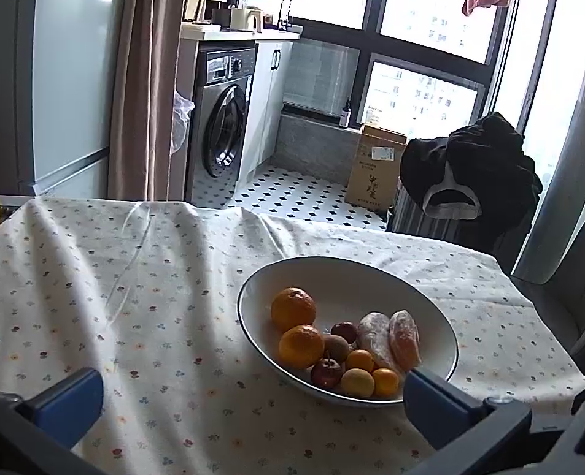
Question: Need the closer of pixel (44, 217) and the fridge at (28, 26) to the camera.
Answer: Pixel (44, 217) sits closer.

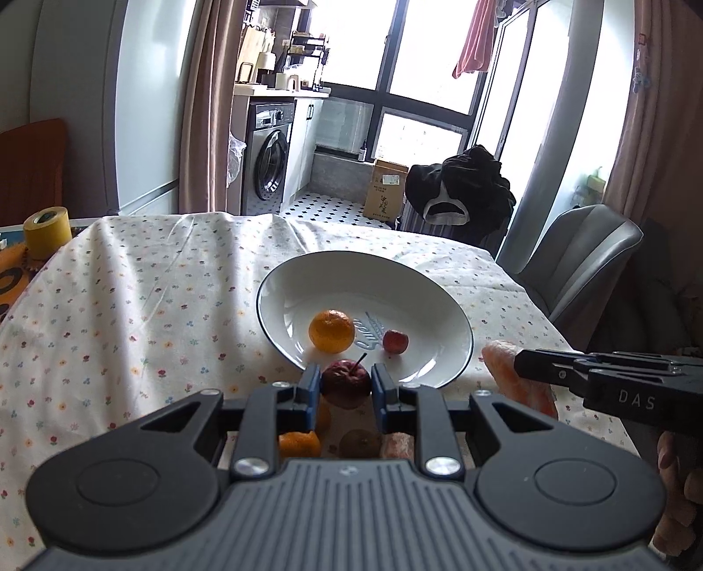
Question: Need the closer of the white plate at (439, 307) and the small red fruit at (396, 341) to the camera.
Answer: The small red fruit sits closer.

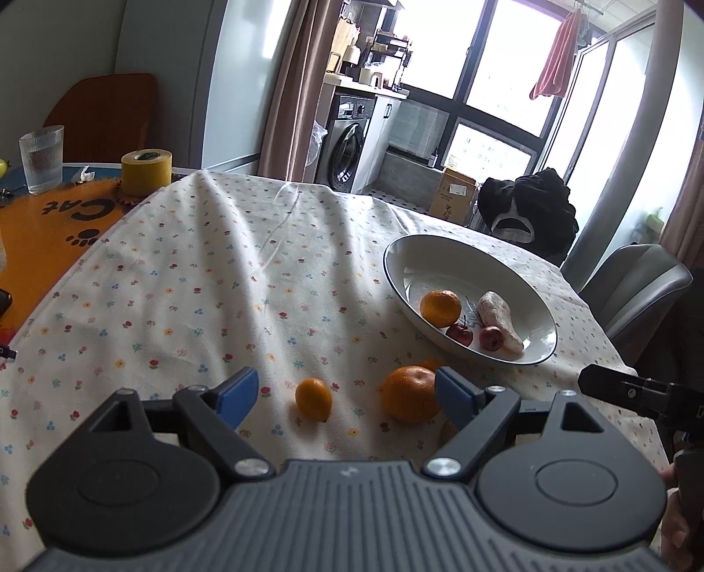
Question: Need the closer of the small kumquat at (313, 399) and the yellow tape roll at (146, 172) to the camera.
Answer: The small kumquat sits closer.

